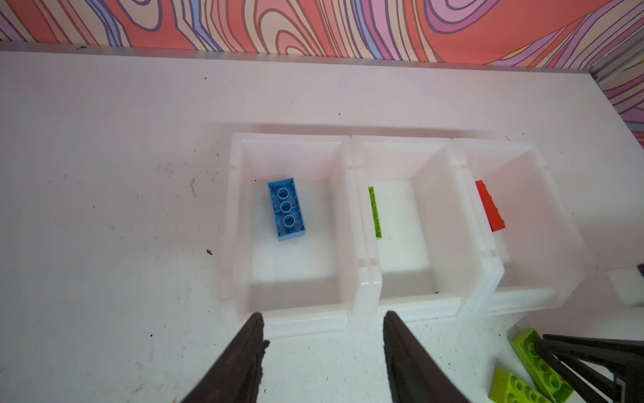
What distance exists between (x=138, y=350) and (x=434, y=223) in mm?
337

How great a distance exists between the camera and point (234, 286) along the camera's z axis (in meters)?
0.18

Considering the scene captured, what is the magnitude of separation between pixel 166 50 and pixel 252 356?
46.2 cm

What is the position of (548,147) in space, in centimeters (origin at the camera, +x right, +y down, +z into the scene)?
(39.9, -8.2, 40.1)

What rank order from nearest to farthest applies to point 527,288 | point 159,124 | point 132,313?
1. point 132,313
2. point 527,288
3. point 159,124

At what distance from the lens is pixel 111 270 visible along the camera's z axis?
234 mm

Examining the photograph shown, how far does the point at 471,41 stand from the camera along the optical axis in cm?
43.9

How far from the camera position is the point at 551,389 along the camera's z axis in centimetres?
24.0

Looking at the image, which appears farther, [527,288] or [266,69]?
[266,69]

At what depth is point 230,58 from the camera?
1.247ft

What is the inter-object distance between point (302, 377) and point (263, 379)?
0.04 m

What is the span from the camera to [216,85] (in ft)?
1.11

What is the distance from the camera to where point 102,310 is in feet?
0.72

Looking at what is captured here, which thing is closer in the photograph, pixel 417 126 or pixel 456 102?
pixel 417 126

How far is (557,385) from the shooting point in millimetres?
240

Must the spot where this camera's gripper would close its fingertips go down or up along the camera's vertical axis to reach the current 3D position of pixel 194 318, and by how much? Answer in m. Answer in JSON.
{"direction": "down", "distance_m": 0.064}

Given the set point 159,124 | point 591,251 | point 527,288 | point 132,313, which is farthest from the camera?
point 591,251

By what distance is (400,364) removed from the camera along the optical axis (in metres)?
0.07

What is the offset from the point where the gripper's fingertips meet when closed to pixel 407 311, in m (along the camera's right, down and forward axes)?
(0.082, 0.054, 0.128)

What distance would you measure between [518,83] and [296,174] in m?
0.49

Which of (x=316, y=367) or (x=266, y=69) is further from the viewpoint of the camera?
(x=266, y=69)

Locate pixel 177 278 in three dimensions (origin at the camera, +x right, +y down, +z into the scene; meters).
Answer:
(-0.156, 0.081, 0.240)

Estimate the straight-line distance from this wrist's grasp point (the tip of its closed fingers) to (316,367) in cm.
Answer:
17.6

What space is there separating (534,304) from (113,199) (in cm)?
49.1

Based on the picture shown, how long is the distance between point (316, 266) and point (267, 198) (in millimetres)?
98

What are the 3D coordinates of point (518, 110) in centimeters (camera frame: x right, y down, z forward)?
(36.5, -15.3, 42.4)

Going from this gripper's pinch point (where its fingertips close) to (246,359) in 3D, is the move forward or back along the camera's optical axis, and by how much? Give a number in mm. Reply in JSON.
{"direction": "back", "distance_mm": 19}
